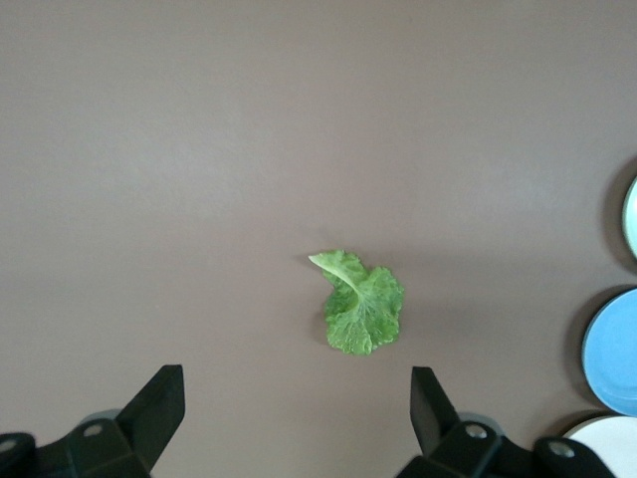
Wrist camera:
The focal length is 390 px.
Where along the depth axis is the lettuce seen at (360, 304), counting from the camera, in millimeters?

541

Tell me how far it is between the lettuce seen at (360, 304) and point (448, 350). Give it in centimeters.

15.7

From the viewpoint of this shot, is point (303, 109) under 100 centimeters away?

yes

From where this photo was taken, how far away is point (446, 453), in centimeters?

9.4

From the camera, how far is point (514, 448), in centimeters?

10.6

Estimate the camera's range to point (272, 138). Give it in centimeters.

53.2

